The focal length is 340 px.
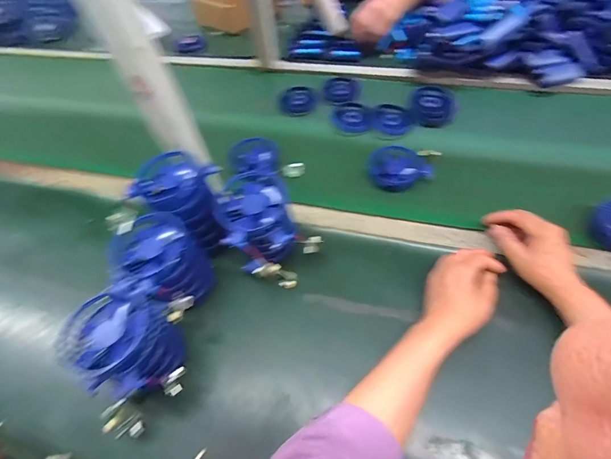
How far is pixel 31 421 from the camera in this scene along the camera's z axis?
17.33 inches

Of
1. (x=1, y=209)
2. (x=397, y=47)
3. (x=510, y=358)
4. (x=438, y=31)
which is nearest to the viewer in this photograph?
(x=510, y=358)

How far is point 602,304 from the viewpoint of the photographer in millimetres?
404

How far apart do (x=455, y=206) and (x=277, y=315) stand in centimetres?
33.2

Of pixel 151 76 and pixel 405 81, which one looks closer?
pixel 151 76

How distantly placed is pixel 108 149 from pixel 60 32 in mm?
551

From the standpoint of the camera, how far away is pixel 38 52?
91.1cm

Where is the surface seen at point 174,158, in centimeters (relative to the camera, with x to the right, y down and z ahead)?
(-18.3, -9.9, 47.2)

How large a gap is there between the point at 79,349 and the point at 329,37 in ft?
2.752

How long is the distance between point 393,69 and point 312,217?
0.452 m

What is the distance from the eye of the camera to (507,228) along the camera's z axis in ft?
1.575

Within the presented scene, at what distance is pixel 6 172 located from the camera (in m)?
0.676

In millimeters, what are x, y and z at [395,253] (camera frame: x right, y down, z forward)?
(132, 34, 493)

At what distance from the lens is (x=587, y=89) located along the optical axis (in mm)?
696

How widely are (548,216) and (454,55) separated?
0.399 metres

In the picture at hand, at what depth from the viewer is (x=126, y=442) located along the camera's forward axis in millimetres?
391

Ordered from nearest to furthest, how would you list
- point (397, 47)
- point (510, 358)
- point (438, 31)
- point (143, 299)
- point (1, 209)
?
point (143, 299) < point (510, 358) < point (1, 209) < point (438, 31) < point (397, 47)

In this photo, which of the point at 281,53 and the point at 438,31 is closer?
the point at 438,31

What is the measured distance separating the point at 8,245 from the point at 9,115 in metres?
0.399

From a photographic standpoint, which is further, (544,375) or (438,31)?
(438,31)

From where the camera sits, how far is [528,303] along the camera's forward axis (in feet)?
1.443

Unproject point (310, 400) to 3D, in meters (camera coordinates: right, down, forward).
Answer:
(0.007, 0.214, 0.424)

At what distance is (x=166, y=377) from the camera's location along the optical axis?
0.384m
